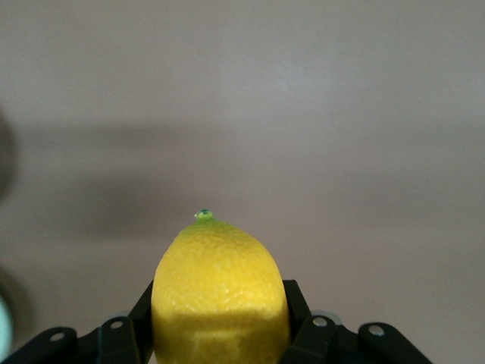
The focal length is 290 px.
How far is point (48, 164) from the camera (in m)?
0.353
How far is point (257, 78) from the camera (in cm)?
35.3
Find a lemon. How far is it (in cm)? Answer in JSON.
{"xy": [220, 307], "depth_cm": 11.0}
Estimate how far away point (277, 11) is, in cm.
33.7
